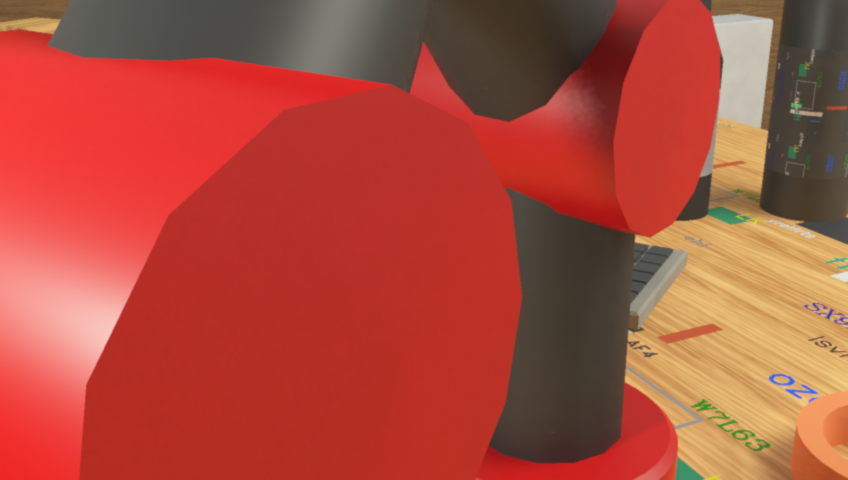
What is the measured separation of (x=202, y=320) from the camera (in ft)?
0.388

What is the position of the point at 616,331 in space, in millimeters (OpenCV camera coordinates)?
(85, 40, 410)

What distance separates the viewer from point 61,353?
0.111 meters

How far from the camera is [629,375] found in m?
0.568

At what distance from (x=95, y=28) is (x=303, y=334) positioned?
0.240ft

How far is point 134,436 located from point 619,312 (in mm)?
319

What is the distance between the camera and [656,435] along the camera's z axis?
1.450 feet

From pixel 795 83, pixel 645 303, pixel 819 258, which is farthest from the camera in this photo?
pixel 795 83

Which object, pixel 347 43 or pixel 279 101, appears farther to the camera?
pixel 347 43

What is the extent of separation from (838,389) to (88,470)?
1.728 ft

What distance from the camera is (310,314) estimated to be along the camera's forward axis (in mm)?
134

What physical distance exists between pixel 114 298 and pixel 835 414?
1.504 feet

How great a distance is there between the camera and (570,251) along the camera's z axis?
385mm

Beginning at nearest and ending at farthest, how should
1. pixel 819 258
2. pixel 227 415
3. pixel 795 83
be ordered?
1. pixel 227 415
2. pixel 819 258
3. pixel 795 83

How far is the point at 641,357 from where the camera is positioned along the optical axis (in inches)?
23.19

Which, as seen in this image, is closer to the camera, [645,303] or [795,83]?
[645,303]

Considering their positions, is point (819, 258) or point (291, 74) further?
point (819, 258)

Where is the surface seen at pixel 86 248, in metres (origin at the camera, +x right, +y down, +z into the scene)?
(-0.042, 0.001, 0.116)

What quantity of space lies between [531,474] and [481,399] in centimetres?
25.1

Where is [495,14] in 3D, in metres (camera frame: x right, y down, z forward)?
(0.024, -0.077, 0.316)

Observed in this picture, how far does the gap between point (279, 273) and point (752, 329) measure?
555 millimetres

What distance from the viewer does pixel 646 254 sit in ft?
2.322

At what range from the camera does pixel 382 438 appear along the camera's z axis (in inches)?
6.08
